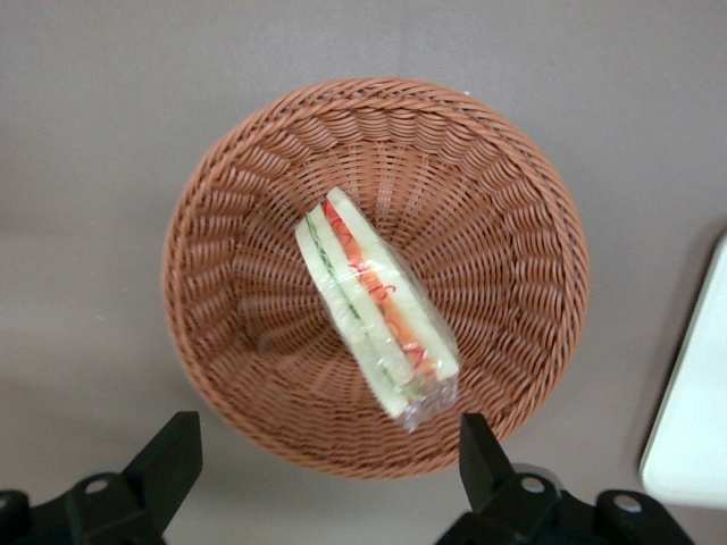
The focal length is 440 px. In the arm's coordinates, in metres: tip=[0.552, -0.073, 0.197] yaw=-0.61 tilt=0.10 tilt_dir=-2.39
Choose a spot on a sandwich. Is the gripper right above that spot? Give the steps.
Sandwich: at (375, 307)
Where the gripper would land: (348, 319)
Offset right in the picture: about 0.016 m
Offset up in the picture: about 0.009 m
Picture right, in the arm's axes = (cos(yaw), sin(yaw)) = (cos(-0.61), sin(-0.61)) = (0.820, -0.573)
Picture up, in the arm's axes = (-sin(yaw), cos(yaw)) = (0.573, 0.820)
Move = offset right * picture right + offset up * picture up = 0.016 * (0.820, -0.573) + 0.009 * (0.573, 0.820) = (0.018, -0.002) m
New position = tip + move = (0.552, -0.073) + (0.018, -0.002) = (0.570, -0.075) m
Length of the move = sqrt(0.018^2 + (-0.002)^2) = 0.018 m
Lined up (within 0.02 m)? 0.018 < 0.02, so yes
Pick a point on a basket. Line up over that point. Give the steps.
Basket: at (227, 227)
Where the gripper would land: (348, 319)
Offset right in the picture: about -0.090 m
Offset up in the picture: about 0.047 m
Picture right, in the arm's axes = (cos(yaw), sin(yaw)) = (cos(-0.61), sin(-0.61)) = (0.820, -0.573)
Picture up, in the arm's axes = (-sin(yaw), cos(yaw)) = (0.573, 0.820)
Move = offset right * picture right + offset up * picture up = -0.090 * (0.820, -0.573) + 0.047 * (0.573, 0.820) = (-0.047, 0.090) m
New position = tip + move = (0.552, -0.073) + (-0.047, 0.090) = (0.505, 0.017) m
Length of the move = sqrt((-0.047)^2 + 0.090^2) = 0.102 m
Lined up before moving (within 0.02 m)? 0.102 >= 0.02, so no
